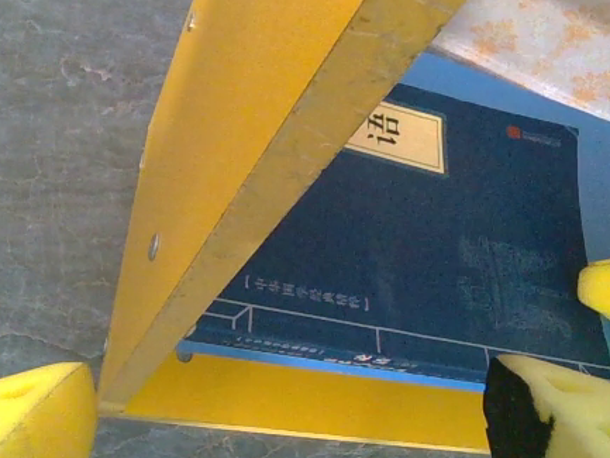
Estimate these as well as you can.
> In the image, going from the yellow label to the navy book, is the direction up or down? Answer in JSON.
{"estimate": "down"}
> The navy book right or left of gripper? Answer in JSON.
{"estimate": "right"}
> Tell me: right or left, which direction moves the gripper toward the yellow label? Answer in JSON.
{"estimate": "right"}
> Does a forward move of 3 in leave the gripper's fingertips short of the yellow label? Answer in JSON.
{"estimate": true}
